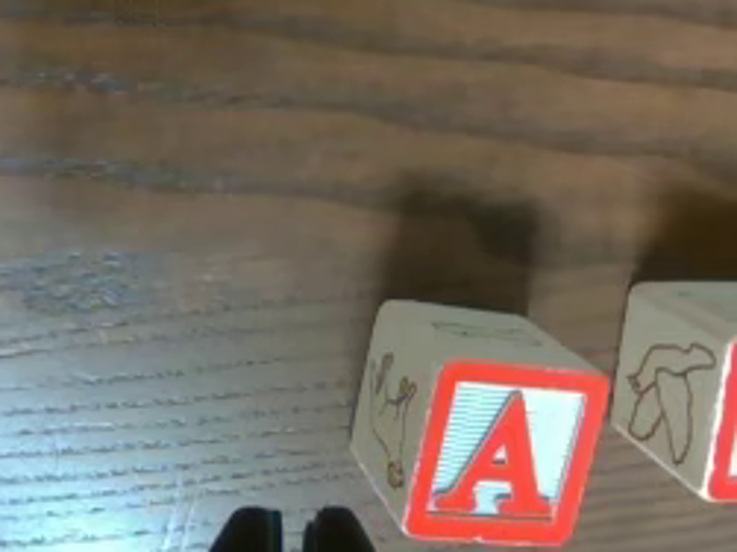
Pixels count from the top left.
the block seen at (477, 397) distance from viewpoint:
5.7in
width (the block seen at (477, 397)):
1.5in
